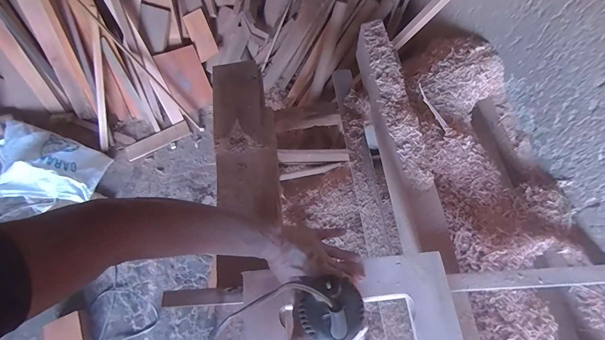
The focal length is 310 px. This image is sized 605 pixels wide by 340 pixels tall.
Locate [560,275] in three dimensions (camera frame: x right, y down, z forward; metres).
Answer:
(0.454, 0.185, 0.548)

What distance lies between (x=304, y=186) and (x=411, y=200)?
0.70 metres

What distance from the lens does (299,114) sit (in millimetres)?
874

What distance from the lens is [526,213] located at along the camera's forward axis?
25.03 inches

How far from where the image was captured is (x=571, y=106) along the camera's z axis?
58.5 cm

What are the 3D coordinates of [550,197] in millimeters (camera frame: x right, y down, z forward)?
(497, 56, 626)

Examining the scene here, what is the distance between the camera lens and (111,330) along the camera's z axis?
3.881 ft

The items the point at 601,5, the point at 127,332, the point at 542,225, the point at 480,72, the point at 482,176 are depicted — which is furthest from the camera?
the point at 127,332

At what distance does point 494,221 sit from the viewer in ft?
2.10

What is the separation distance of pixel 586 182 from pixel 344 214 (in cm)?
68.7

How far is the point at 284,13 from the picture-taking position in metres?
1.43

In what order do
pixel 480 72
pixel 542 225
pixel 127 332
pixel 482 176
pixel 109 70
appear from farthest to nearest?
pixel 109 70 → pixel 127 332 → pixel 480 72 → pixel 482 176 → pixel 542 225

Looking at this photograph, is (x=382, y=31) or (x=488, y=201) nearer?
(x=488, y=201)

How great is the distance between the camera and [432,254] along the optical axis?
0.55 meters

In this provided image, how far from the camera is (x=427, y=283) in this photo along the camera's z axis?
53.0 cm

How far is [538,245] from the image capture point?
0.63 m

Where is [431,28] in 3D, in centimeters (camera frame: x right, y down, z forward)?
(42.1, -46.1, 101.5)

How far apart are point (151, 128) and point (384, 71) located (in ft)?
3.92

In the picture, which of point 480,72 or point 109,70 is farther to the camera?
point 109,70

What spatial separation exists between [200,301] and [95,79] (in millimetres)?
1204

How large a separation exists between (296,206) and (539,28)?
928 millimetres

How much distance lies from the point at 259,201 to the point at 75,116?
136.6 centimetres

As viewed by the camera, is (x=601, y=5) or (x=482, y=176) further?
(x=482, y=176)
